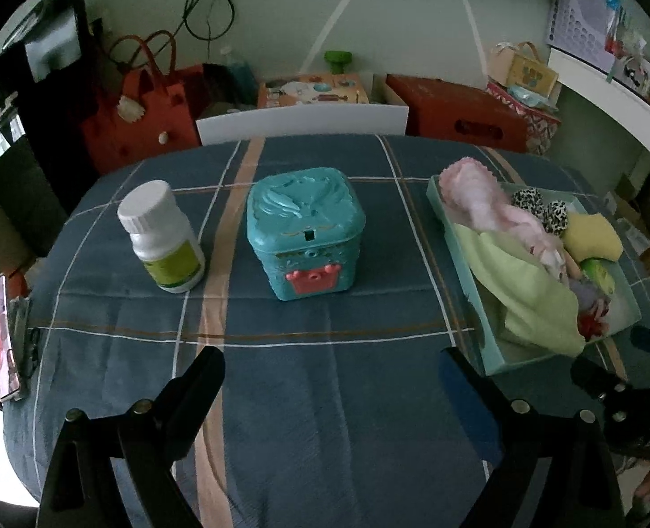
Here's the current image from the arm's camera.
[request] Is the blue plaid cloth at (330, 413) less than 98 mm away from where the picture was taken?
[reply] no
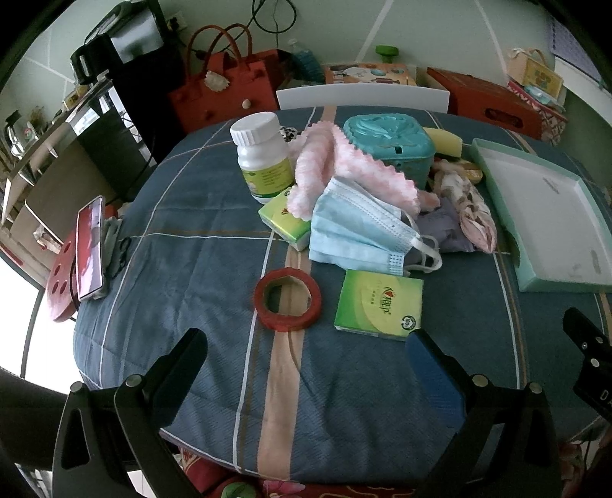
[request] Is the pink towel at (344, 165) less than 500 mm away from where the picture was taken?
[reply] yes
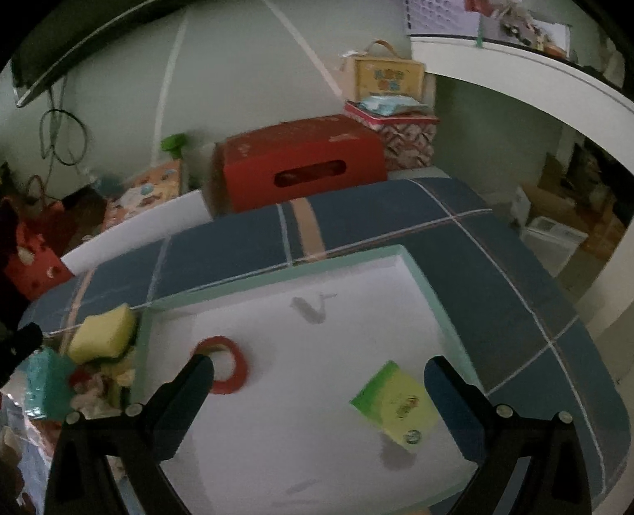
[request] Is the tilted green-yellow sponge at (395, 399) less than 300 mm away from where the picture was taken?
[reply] yes
